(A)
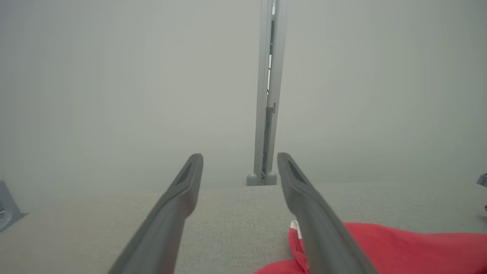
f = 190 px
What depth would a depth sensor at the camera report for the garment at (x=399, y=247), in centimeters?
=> approx. 18.5 cm
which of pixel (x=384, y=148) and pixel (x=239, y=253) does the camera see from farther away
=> pixel (x=384, y=148)
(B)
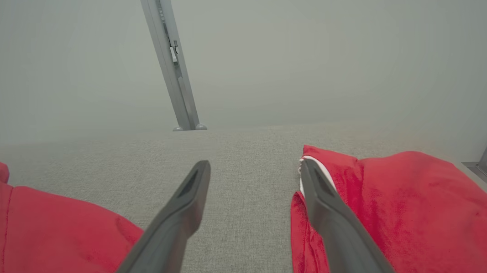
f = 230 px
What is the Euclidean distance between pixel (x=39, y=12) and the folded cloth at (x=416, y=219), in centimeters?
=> approx. 92.9 cm
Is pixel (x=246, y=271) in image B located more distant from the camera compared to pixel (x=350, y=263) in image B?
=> yes
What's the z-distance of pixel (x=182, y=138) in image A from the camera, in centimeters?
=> approx. 62.2 cm
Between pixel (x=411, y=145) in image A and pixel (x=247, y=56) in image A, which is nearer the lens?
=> pixel (x=247, y=56) in image A
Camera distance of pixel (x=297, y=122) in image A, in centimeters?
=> approx. 64.4 cm
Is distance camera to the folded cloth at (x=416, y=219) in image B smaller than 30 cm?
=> yes
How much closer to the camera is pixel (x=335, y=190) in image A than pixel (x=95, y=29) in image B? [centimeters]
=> 23.5 cm
